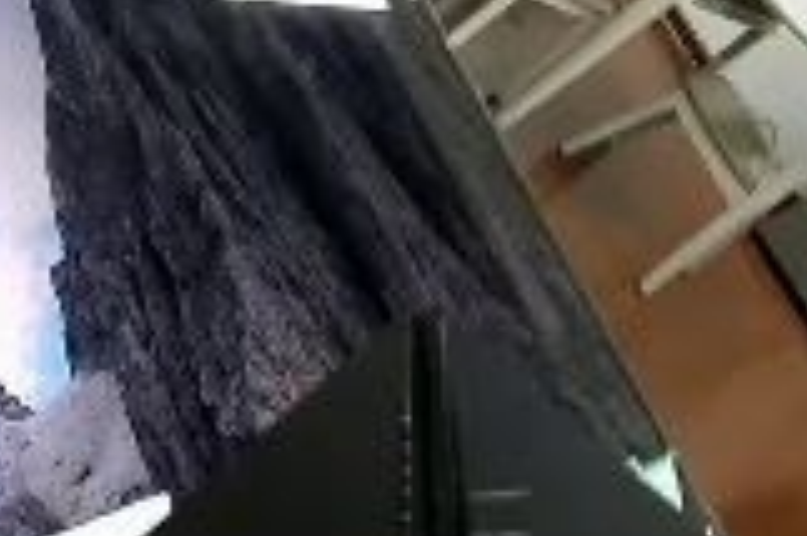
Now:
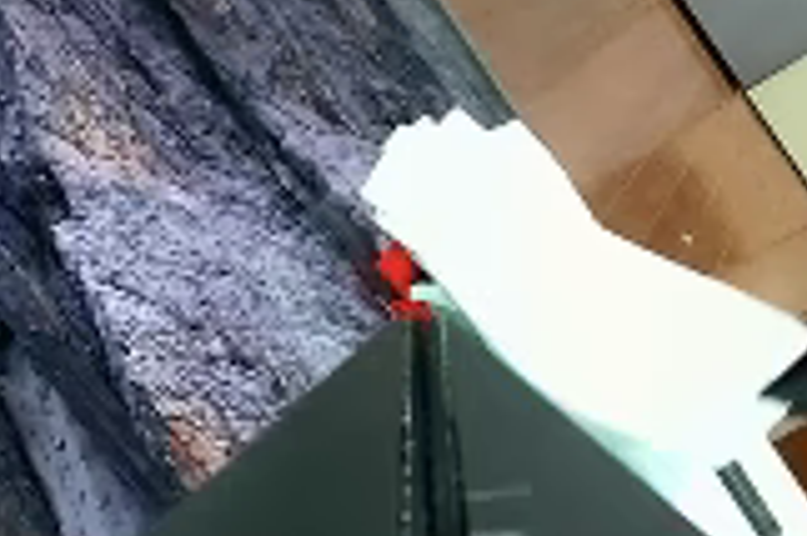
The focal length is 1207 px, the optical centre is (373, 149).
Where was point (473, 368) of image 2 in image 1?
on the gripper
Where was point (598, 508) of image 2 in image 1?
on the gripper
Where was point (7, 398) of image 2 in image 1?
on the gripper
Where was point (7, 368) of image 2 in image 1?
on the gripper
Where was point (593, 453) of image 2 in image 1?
on the gripper
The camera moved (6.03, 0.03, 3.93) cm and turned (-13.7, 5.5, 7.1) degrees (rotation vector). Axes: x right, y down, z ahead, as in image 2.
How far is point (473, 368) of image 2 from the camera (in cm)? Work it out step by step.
Match in image 1: it moves with the camera, so can't triangulate
Depth: about 14.9 cm
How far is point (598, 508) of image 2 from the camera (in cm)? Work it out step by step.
Match in image 1: it moves with the camera, so can't triangulate
Depth: about 11.4 cm
